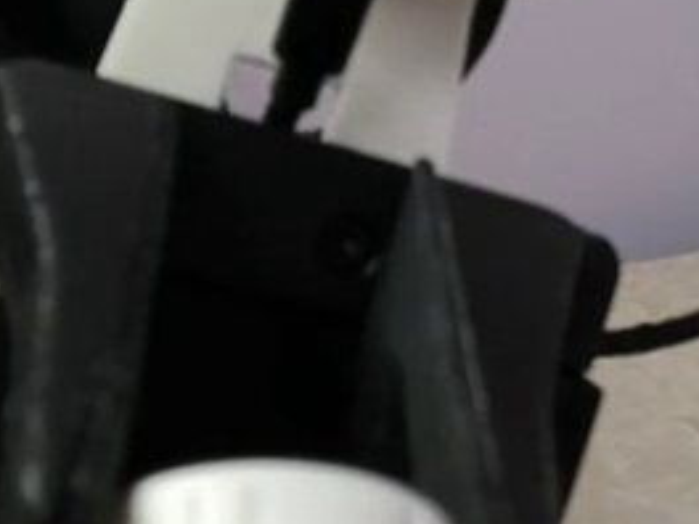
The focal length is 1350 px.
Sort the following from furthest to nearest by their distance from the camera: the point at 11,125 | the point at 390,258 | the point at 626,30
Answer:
the point at 626,30 → the point at 390,258 → the point at 11,125

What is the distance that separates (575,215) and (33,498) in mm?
839

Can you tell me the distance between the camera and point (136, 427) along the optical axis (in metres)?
0.168

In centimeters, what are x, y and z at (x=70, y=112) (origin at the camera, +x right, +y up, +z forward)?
(-3.0, 1.6, 14.3)

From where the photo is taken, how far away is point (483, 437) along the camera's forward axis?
11.7cm

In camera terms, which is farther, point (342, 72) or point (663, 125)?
point (663, 125)

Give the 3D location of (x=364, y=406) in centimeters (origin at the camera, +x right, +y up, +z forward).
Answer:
(0.2, -1.7, 16.2)

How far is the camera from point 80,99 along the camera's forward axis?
146 mm

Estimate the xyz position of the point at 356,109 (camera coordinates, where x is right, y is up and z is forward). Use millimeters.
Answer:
(1, 20, 179)

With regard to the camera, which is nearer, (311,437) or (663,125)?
(311,437)

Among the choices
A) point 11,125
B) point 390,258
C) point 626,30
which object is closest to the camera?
point 11,125

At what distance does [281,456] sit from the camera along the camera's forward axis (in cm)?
17.2

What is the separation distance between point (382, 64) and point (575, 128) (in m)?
0.725

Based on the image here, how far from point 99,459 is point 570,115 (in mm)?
810

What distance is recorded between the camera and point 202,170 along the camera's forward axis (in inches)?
6.39

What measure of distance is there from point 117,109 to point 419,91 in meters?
0.049

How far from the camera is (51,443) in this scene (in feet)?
0.314

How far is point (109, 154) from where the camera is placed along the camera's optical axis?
13.7 centimetres

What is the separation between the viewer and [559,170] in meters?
0.894

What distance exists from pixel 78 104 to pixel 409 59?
52 mm

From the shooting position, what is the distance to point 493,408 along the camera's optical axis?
121 millimetres

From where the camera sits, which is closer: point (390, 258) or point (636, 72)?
point (390, 258)

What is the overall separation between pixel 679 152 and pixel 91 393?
0.859m
